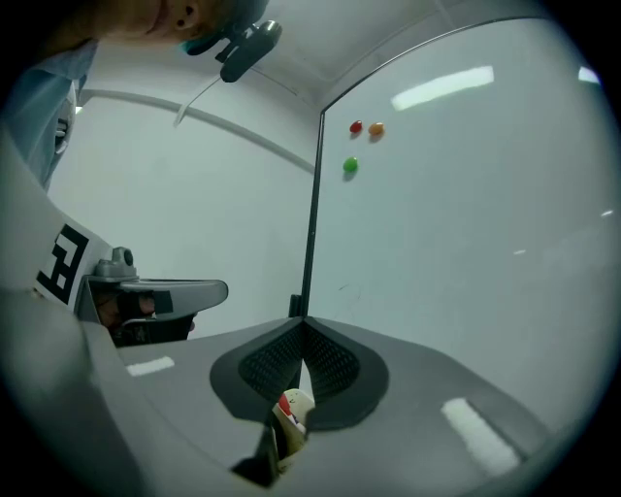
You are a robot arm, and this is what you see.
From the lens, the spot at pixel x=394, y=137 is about 0.173 m away.
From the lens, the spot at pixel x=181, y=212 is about 0.601 m away.
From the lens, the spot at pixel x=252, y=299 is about 0.750 m away.
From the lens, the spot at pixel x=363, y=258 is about 0.179 m away.
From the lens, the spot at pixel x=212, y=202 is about 0.706 m away.
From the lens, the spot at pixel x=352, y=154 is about 0.235 m away.
